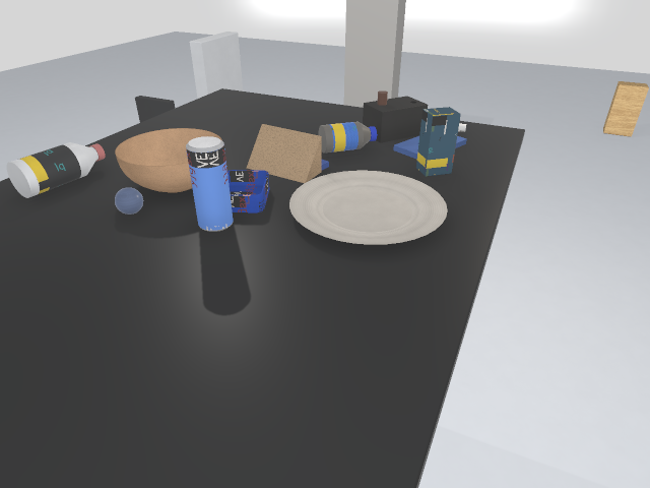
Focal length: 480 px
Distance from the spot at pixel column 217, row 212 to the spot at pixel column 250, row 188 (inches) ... 6
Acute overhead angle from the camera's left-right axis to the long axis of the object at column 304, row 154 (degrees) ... 31
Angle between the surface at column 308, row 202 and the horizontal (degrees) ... 12
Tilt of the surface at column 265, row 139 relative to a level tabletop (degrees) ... 50
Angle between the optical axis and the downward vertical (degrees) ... 57
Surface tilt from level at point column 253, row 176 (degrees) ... 88
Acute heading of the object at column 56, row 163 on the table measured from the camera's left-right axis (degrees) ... 57
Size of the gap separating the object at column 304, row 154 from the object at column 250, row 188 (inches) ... 2
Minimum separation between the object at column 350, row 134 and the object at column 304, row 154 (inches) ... 3
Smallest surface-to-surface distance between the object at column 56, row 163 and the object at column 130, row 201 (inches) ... 6
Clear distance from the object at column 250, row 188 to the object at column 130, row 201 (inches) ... 5
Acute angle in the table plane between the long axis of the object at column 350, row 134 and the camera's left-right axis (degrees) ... 17
